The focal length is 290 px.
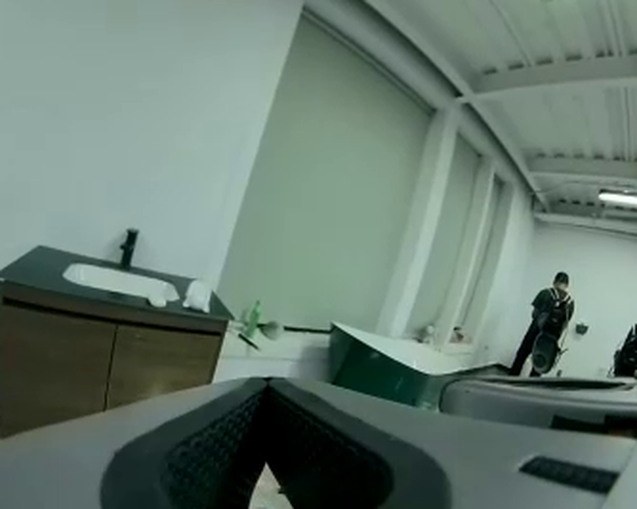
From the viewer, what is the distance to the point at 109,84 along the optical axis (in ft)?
2.910

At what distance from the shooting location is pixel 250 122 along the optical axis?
1315 millimetres

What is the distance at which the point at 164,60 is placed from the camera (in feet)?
3.269

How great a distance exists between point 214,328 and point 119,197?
71.0cm

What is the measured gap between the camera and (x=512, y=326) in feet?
14.745

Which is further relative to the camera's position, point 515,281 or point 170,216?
point 515,281

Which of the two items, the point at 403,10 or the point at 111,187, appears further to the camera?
the point at 403,10

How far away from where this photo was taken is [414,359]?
2.008 metres

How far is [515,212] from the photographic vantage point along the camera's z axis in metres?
3.655

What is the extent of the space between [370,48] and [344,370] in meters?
2.210

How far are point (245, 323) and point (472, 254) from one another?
2.529 m

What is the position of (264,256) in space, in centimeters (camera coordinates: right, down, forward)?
(-32.9, 1.3, 173.2)

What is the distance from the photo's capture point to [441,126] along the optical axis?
2407mm

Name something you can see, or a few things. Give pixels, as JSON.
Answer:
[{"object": "person", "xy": [546, 321]}]

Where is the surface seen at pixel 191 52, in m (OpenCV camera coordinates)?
(-0.551, -0.938, 1.056)

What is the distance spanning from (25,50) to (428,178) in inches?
109.84

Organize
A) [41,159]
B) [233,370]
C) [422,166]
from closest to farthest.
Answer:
1. [41,159]
2. [233,370]
3. [422,166]

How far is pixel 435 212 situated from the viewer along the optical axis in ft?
8.150
